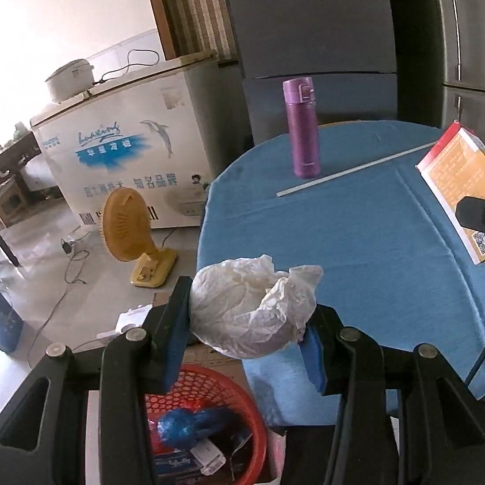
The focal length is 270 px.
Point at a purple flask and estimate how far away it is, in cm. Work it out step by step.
Pixel: (302, 127)
Opposite edges: (288, 130), (318, 126)
Span in the image = sqrt((318 - 288)^2 + (130 - 126)^2) = 30 px
Actual span: about 6.3 cm
Depth = focal length * actual span / span in the image = 270 * 6.3 / 30 = 56.7 cm
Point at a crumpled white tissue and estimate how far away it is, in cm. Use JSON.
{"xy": [253, 311], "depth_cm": 8.8}
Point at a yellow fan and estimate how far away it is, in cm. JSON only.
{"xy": [129, 229], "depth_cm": 113.1}
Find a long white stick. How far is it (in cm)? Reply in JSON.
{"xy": [337, 175], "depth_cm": 58.0}
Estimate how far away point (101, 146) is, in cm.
122.5
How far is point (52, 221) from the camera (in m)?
2.023
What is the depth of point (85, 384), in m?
0.061
